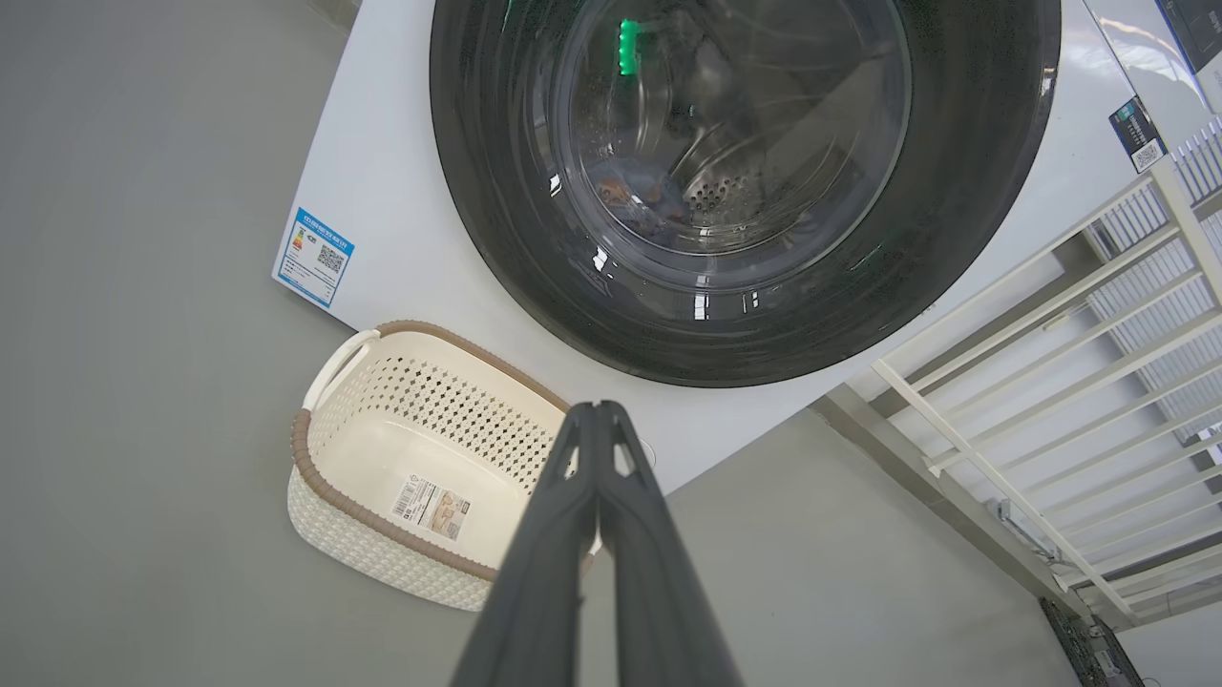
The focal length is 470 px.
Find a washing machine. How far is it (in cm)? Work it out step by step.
Position in the image: (681, 192)
Endpoints: (279, 245), (1046, 245)
Size in the image = 1046 − 279 = 767 px
True size ≈ 76.8 cm
Distance from the camera = focal length × true size / size in the image = 470 × 76.8 / 767 = 47.1 cm
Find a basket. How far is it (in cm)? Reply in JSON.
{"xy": [426, 426], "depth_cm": 55.6}
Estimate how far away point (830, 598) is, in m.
0.879
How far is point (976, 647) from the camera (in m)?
1.131
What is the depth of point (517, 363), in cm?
56.2
